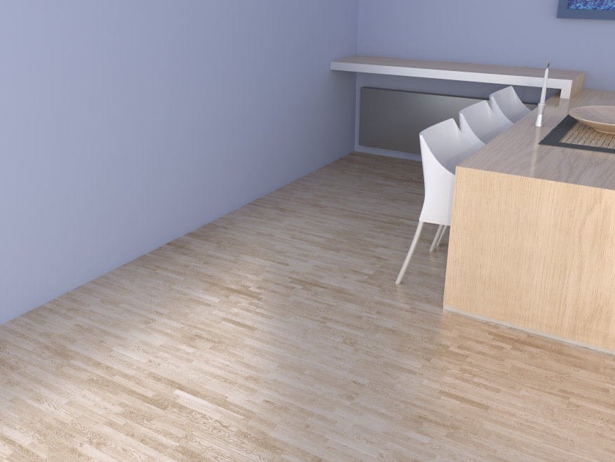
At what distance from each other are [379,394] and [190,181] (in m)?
1.99

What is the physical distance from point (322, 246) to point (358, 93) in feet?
7.27

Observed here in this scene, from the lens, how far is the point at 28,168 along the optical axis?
2.89 meters

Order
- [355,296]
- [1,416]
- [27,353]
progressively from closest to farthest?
[1,416], [27,353], [355,296]

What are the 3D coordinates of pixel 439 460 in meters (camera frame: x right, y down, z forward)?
(0.44, 0.77, 2.11)

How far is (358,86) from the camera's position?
5.49 meters

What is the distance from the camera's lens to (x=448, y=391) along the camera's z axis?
2.46 m

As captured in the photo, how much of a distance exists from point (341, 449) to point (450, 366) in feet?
2.25

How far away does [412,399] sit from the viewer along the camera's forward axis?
2.41 metres

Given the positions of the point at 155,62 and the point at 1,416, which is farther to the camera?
the point at 155,62

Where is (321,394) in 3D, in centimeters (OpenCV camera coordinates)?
(6, 64, 244)

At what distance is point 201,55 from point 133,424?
2.27 metres

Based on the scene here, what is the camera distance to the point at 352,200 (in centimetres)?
450

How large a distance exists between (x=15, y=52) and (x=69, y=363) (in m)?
1.36

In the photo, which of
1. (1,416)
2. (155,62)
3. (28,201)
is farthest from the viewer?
(155,62)

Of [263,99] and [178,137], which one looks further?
[263,99]

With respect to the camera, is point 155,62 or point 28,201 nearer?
point 28,201

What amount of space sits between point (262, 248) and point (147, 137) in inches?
35.9

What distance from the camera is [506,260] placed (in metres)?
2.80

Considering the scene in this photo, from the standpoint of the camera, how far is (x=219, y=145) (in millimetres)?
4049

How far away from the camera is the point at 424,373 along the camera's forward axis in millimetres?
2564

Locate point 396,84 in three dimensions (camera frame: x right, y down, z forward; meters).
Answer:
(0.75, -1.23, 5.30)

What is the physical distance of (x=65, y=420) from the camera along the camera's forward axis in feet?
7.54
